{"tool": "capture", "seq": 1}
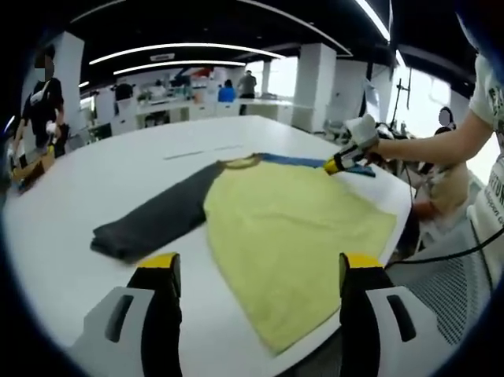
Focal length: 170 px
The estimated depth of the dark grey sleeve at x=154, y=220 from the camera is 249 millimetres.
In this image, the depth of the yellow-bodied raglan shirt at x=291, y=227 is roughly 274 millimetres.
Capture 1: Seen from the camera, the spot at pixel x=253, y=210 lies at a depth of 304 millimetres.
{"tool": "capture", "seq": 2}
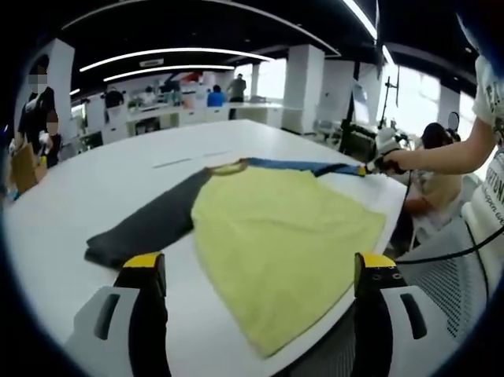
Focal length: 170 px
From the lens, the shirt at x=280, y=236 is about 269 millimetres away.
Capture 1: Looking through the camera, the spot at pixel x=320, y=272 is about 199 millimetres away.
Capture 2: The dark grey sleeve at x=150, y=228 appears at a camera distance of 249 millimetres.
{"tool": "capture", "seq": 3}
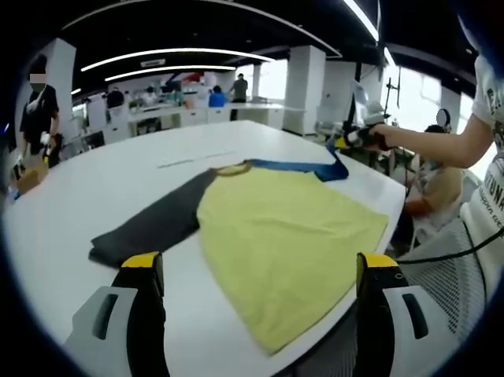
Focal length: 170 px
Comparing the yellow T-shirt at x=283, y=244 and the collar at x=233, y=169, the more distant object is the collar.
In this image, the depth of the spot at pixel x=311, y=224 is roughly 302 millimetres.
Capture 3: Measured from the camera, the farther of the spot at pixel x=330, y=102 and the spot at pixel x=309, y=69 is the spot at pixel x=330, y=102.
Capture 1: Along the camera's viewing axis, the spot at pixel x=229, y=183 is 375 millimetres out.
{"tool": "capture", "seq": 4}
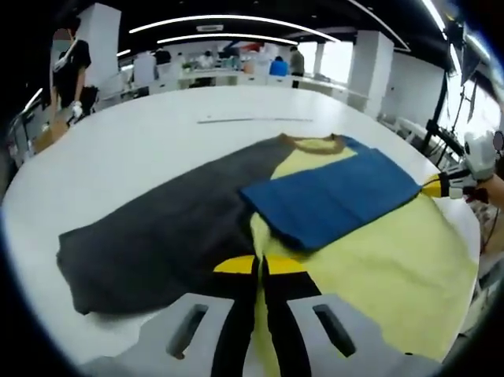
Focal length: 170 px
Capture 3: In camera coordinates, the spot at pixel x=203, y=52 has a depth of 4292 millimetres.
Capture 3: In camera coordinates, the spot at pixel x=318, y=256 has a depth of 239 millimetres.
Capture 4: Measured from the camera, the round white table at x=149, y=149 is 245 millimetres away.
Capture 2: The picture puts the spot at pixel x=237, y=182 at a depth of 411 millimetres.
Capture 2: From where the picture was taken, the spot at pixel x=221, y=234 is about 261 millimetres away.
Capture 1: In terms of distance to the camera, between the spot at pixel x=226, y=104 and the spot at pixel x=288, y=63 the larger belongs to the spot at pixel x=288, y=63.
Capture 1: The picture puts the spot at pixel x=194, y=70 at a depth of 4893 millimetres.
